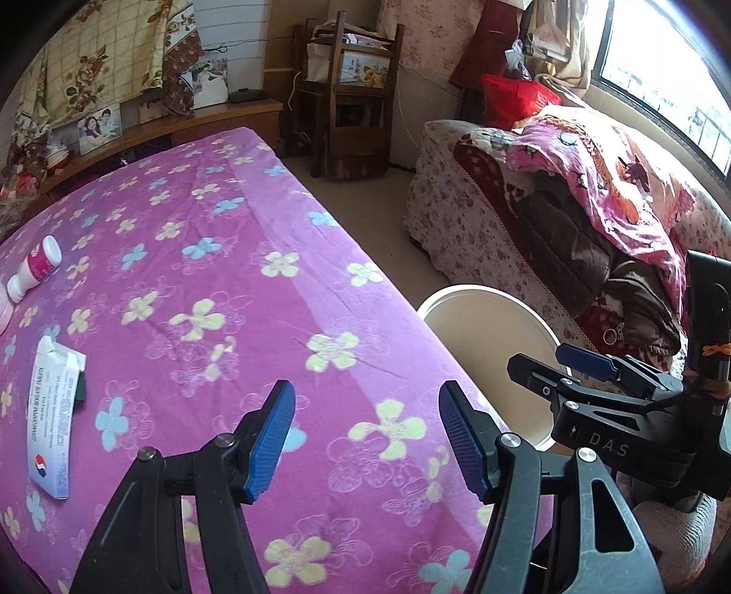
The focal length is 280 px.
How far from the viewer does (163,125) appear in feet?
2.615

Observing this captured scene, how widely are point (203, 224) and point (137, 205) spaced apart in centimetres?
17.0

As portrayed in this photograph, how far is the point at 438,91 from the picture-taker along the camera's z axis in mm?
1123

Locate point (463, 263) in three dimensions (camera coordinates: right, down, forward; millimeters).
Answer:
(306, -157, 827)

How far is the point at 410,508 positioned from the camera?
14.1 cm

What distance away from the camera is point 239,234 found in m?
0.276

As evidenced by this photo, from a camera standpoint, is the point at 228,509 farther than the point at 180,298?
No

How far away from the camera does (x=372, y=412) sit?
0.181m

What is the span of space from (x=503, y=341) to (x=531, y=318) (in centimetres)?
6.8

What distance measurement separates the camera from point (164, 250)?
24.6 centimetres

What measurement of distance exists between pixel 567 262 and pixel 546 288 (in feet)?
0.278

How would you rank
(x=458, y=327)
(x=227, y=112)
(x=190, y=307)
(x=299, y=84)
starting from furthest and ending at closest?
(x=299, y=84) → (x=227, y=112) → (x=458, y=327) → (x=190, y=307)

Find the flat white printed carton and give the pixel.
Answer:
(53, 421)

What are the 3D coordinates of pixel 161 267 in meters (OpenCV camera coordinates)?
(-0.209, -0.048, 0.231)

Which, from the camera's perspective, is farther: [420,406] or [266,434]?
[420,406]

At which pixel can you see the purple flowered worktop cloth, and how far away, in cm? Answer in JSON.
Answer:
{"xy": [192, 274], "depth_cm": 23.1}

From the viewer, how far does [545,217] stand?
0.481 meters

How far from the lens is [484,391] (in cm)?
51.1

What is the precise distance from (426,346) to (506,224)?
1.752 feet
